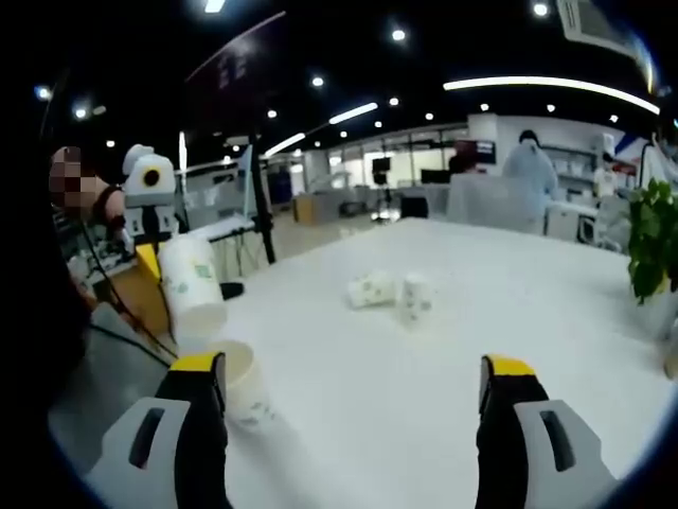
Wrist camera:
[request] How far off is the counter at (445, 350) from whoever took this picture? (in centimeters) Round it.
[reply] approx. 29 cm
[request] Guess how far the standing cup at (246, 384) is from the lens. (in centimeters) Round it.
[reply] approx. 15 cm
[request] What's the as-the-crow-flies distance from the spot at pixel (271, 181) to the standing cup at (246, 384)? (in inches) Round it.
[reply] approx. 219 in
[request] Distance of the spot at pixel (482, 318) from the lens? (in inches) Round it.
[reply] approx. 13 in
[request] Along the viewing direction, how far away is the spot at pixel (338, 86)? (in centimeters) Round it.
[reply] approx. 312 cm
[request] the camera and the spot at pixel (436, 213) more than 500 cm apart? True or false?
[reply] false
